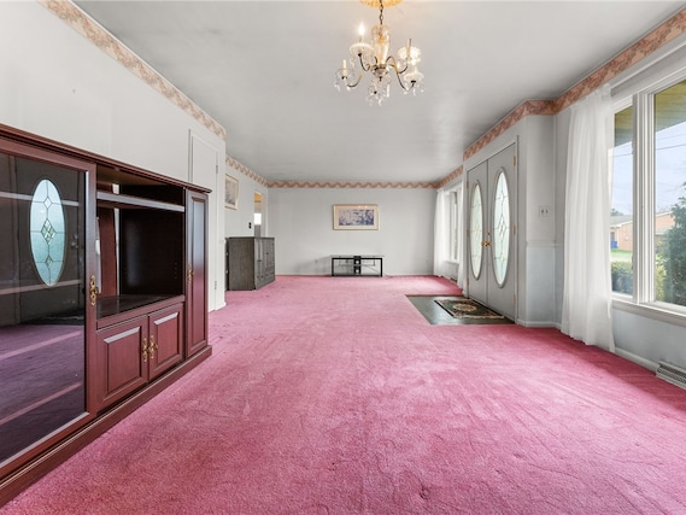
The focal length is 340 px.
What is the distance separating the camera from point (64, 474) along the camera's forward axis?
63.7 inches

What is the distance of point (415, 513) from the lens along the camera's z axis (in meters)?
1.32

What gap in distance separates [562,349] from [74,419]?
3.88 metres

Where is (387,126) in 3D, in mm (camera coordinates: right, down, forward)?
(704, -2032, 5274)

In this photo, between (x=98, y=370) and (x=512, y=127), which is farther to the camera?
(x=512, y=127)

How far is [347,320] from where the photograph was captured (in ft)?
15.3

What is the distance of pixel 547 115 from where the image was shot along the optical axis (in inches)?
164

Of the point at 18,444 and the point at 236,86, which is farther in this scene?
the point at 236,86

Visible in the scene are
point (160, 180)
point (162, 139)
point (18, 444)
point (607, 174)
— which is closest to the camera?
point (18, 444)

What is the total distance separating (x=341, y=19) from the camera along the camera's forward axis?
2.69 metres

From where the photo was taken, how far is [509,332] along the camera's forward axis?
3993 millimetres

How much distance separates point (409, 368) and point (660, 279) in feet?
7.69

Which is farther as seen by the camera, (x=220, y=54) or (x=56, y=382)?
(x=220, y=54)

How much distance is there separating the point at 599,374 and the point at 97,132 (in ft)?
15.0

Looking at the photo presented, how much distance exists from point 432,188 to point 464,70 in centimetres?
727

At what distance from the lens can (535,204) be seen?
4.21 m

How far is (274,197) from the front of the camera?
1074 cm

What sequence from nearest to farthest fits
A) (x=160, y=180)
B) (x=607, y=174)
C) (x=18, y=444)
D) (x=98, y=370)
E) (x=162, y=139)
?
1. (x=18, y=444)
2. (x=98, y=370)
3. (x=160, y=180)
4. (x=607, y=174)
5. (x=162, y=139)

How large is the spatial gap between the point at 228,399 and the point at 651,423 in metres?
2.61

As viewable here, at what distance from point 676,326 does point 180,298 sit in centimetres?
391

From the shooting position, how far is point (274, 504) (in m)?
1.39

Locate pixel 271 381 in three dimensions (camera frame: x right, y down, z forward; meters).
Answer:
(-0.53, 0.94, 2.63)

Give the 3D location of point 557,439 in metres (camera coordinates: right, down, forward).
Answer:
(1.16, 0.98, 1.79)
